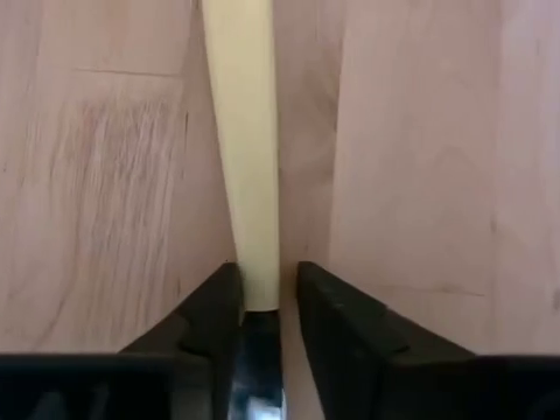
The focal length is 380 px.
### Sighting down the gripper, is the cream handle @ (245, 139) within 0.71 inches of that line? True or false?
false

